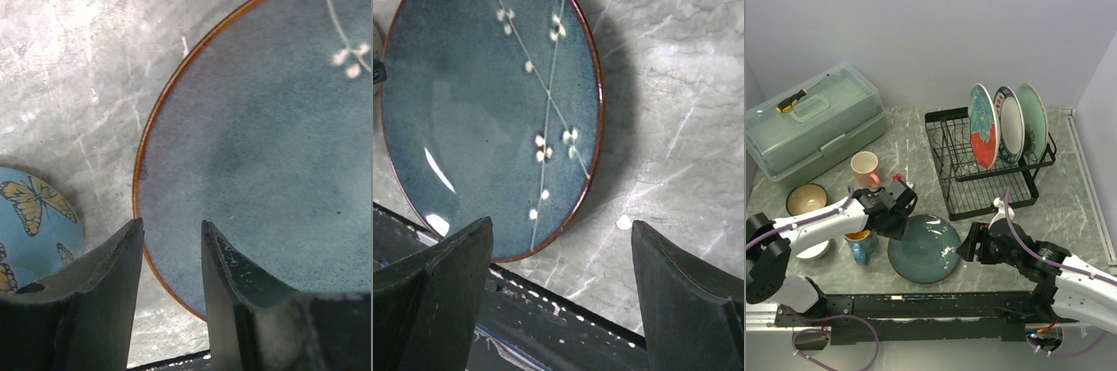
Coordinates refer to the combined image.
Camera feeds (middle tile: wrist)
depth of the teal plate at (488,116) (centimetres):
24.9
the teal plate at (488,116) horizontal side vs hand:
left
